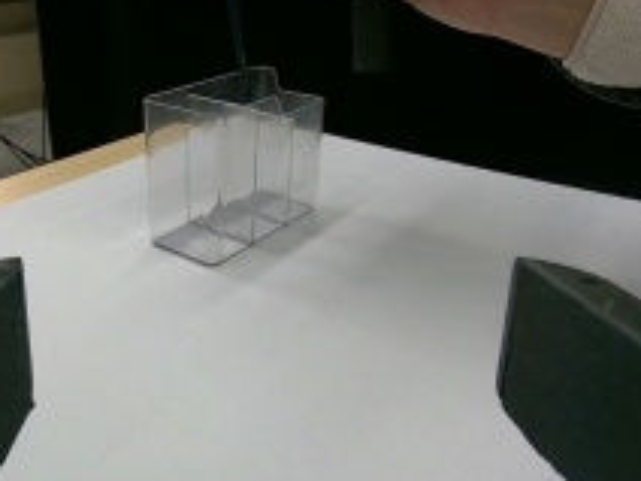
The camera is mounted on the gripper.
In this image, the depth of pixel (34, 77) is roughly 171.4 centimeters.
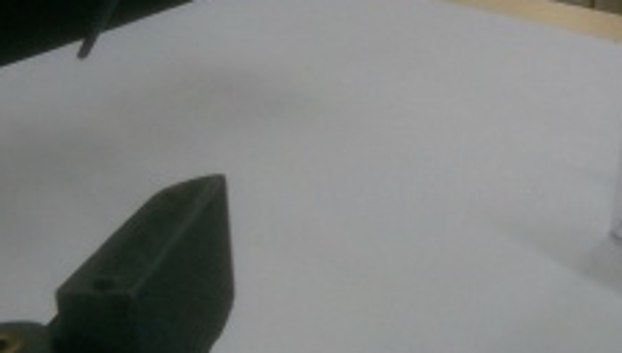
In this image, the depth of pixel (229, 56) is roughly 48.8 centimeters.
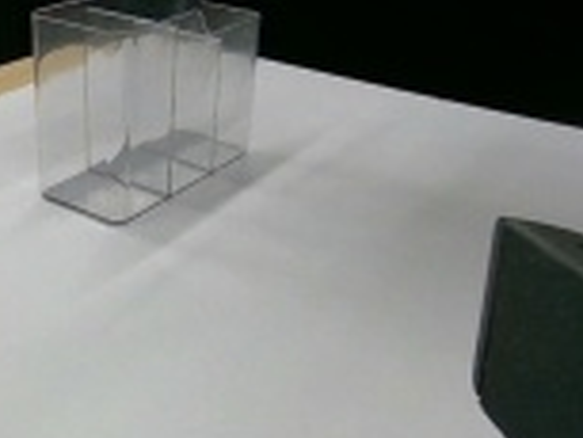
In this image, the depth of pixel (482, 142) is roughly 56.1 centimeters.
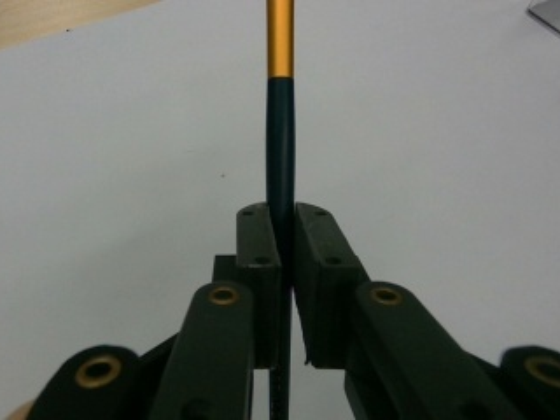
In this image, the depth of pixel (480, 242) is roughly 19.2 centimeters.
